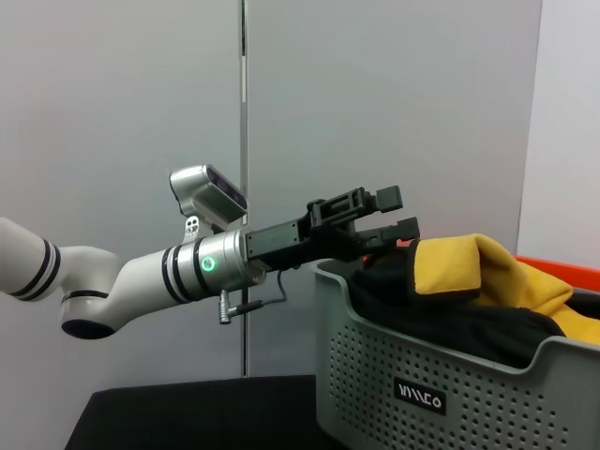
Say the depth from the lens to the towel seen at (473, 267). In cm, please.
From the look of it, the towel seen at (473, 267) is 52.1cm from the camera.
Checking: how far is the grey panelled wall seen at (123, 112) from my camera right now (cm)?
Relative to the camera, the grey panelled wall seen at (123, 112) sits at a depth of 67.8cm.
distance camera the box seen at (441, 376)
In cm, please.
The photo places the box seen at (441, 376) at a depth of 49.1cm.
